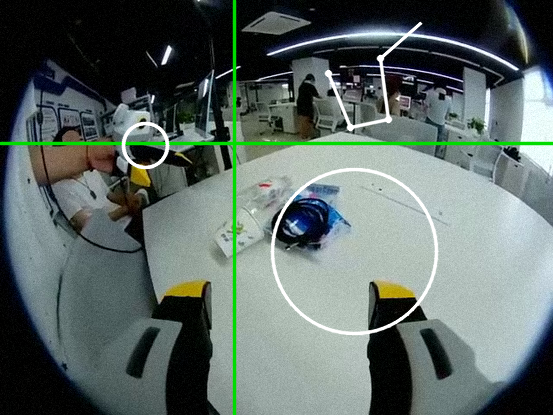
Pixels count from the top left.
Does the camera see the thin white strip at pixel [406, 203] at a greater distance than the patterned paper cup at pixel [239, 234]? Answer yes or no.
yes
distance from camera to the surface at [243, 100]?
5.134 meters
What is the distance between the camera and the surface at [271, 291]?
0.264 meters
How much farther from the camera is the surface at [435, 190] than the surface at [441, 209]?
0.081 meters
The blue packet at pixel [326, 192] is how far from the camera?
0.463 meters
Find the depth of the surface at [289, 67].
4.878 meters
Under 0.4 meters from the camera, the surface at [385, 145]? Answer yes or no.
no
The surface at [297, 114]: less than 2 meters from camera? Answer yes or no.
no
